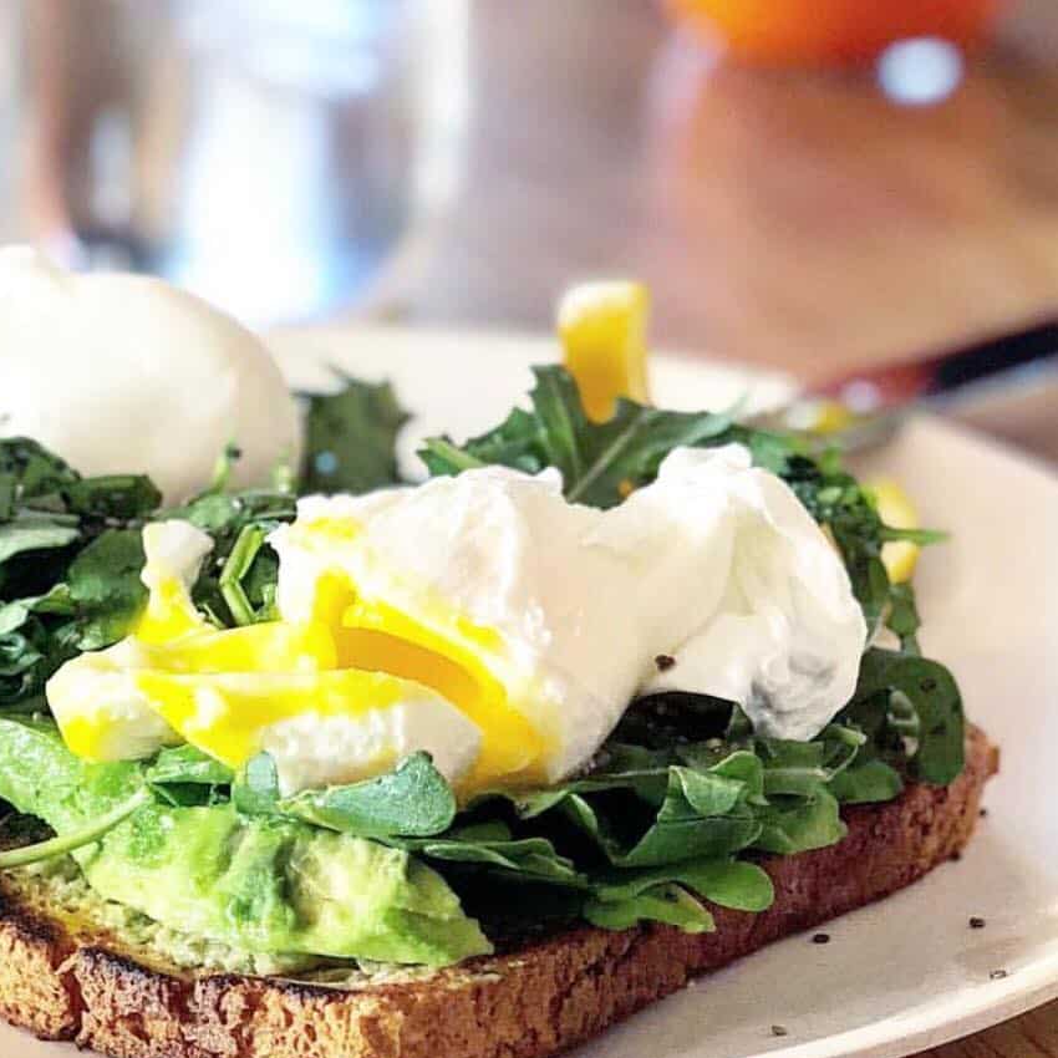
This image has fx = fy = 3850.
<question>How far is the green avocado chunk at pixel (232, 863) to the poached egg at pixel (484, 630)?
[1] 1.5 inches
[2] 0.5 inches
[3] 0.9 inches
[4] 0.3 inches</question>
<answer>[1]</answer>
<question>How far is pixel (604, 804) to the slice of toasted bread at pixel (398, 1015)?
[1] 2.3 inches
[2] 1.5 inches</question>
<answer>[2]</answer>
<question>How far is pixel (502, 568) to the runny egg yolk at pixel (301, 681)?
[1] 2.0 inches
[2] 1.0 inches</question>
<answer>[2]</answer>
